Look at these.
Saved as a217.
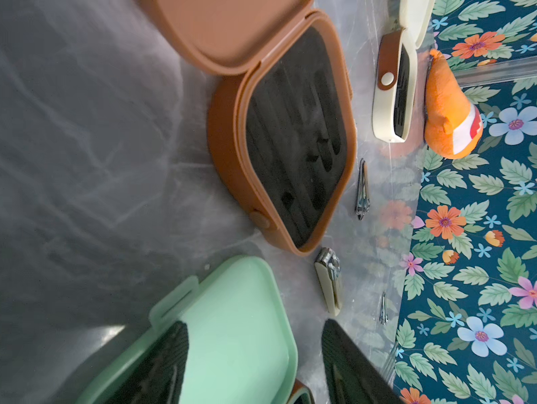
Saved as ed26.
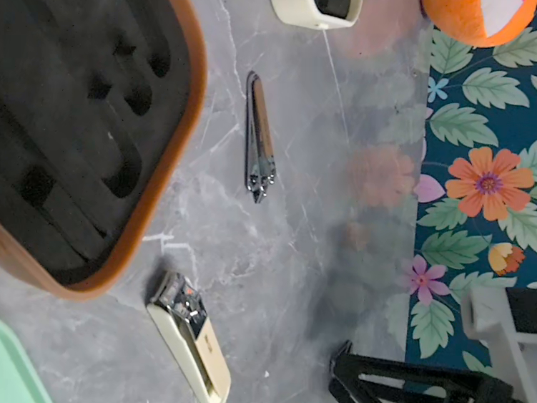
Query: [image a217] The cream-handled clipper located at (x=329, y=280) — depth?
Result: 203 mm
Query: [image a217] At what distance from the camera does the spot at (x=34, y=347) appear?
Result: 62 mm
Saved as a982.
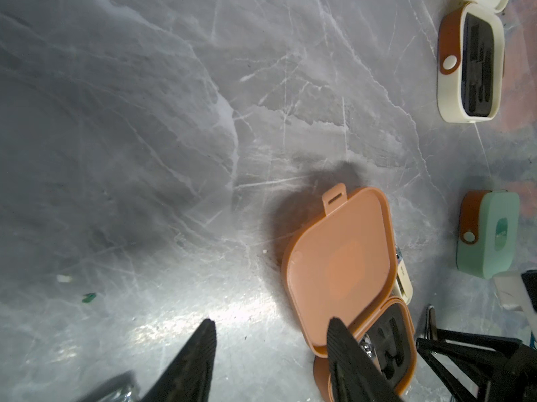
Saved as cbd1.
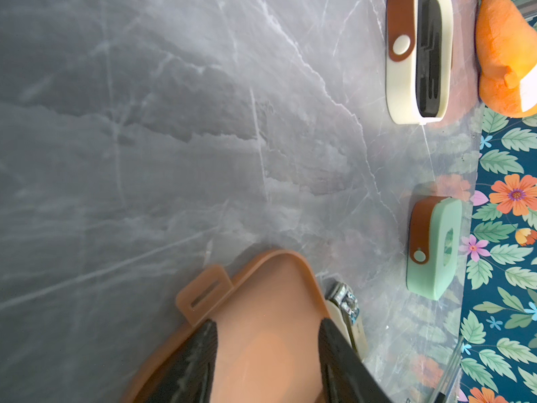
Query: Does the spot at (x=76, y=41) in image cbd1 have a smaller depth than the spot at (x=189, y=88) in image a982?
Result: yes
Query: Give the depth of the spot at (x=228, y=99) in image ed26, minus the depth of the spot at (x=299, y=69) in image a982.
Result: 79 mm
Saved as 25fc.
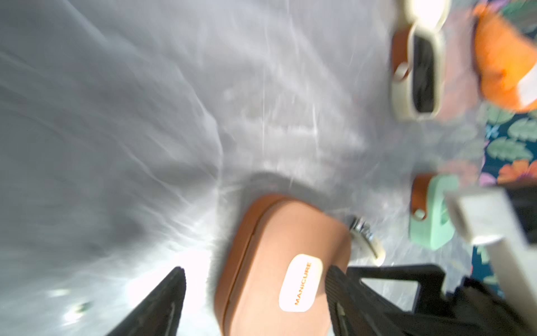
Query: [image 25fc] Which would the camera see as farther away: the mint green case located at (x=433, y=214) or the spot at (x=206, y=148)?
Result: the mint green case located at (x=433, y=214)
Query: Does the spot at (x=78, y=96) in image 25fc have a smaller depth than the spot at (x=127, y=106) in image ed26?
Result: yes
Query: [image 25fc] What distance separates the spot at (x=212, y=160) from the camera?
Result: 131 mm
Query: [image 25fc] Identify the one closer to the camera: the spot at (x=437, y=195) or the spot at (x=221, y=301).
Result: the spot at (x=221, y=301)
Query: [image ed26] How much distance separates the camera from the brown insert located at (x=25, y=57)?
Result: 109 mm
